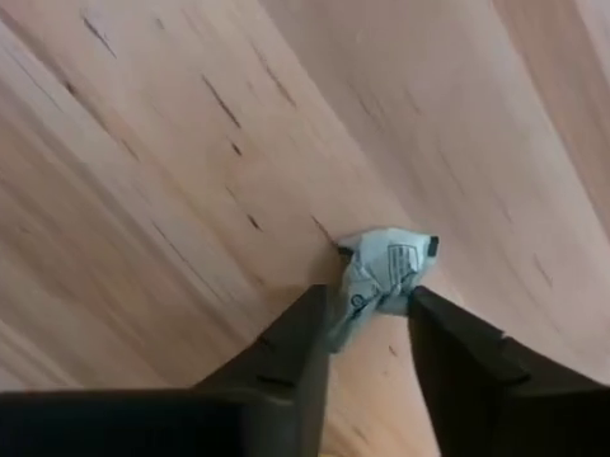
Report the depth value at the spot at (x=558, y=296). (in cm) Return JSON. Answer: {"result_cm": 11.7}
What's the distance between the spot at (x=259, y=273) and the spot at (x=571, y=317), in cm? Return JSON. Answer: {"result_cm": 9.5}
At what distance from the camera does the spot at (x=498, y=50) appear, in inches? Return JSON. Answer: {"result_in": 3.6}
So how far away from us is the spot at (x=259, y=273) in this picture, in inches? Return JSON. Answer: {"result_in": 4.4}
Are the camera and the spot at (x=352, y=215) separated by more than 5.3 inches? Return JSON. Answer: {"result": false}
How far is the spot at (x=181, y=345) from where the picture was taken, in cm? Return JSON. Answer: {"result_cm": 12.0}
